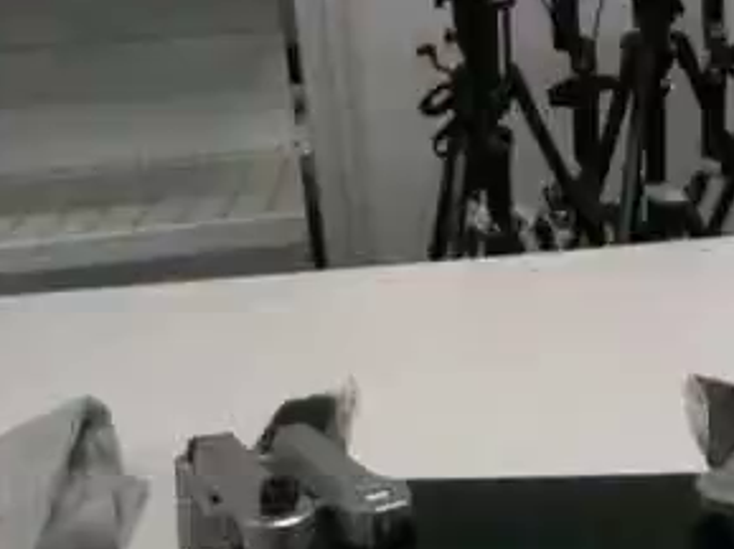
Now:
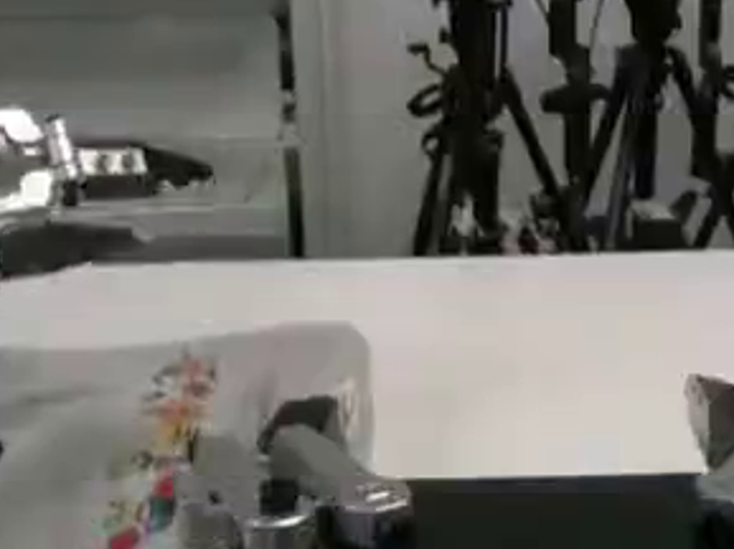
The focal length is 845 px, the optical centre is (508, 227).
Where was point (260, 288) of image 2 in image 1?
[280, 301]
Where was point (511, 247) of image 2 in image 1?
[528, 239]
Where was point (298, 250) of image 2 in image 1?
[318, 253]
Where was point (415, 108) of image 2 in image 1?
[426, 107]
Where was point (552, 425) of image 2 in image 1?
[560, 422]
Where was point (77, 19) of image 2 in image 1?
[93, 42]
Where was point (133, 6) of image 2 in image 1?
[145, 26]
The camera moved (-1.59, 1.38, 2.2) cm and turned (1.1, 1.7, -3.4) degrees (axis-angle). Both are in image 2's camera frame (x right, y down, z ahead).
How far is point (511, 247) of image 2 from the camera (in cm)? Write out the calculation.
Match in image 1: (528, 239)
Lens distortion: small
Corrected for the turn = (528, 239) rotated by (-1.1, -1.7, 3.4) degrees = (502, 256)
Parallax in x = 502 - 511 = -9 px, too small to triangulate
Estimated depth ≈ 121.3 cm
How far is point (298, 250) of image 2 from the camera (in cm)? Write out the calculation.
Match in image 1: (318, 253)
Lens distortion: small
Corrected for the turn = (318, 253) rotated by (-1.1, -1.7, 3.4) degrees = (290, 257)
Parallax in x = 290 - 298 = -8 px, too small to triangulate
Estimated depth ≈ 98.0 cm
